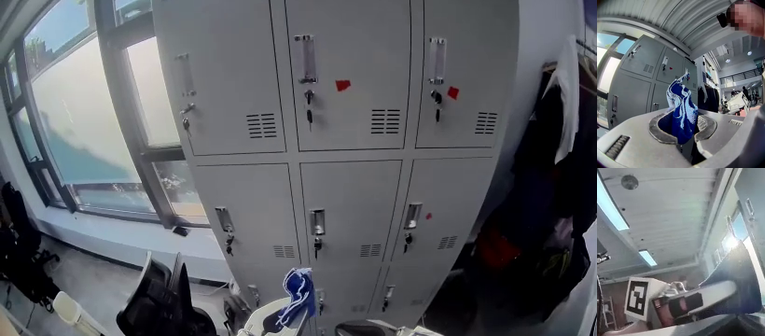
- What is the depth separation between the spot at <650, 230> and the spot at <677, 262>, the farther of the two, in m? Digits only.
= 1.64
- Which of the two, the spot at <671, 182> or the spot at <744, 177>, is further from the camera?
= spot at <671, 182>
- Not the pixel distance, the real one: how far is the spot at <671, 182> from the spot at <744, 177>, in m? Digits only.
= 1.51
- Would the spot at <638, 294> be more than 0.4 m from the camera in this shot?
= No.
